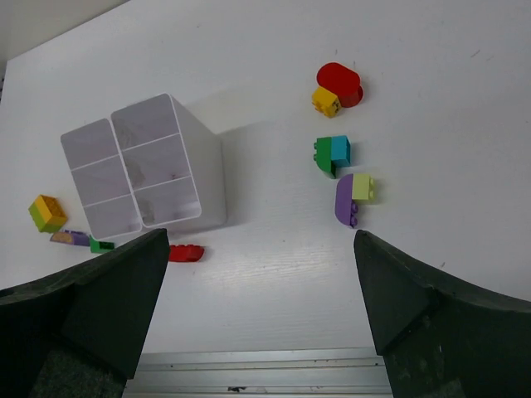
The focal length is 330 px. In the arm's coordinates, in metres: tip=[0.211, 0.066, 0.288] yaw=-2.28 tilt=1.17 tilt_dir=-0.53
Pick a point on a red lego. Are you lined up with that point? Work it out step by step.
Red lego: at (181, 253)
Going straight down, the gripper lands at: (358, 266)
Error right in the picture ≈ -0.236 m
Error up in the picture ≈ 0.022 m
Picture right, in the arm's axes = (cos(yaw), sin(yaw)) = (cos(-2.28), sin(-2.28)) = (-0.651, -0.759)
Picture up, in the arm's axes = (-sin(yaw), cos(yaw)) = (0.759, -0.651)
Move = error right × picture right + error up × picture up = -0.236 × (-0.651, -0.759) + 0.022 × (0.759, -0.651) = (0.170, 0.165) m
Goal = tip + move = (0.211, 0.066) + (0.170, 0.165) = (0.381, 0.231) m
Distance to move = √(0.170² + 0.165²) = 0.237 m
Lined up (within 0.02 m)? 0.237 ≥ 0.02, so no
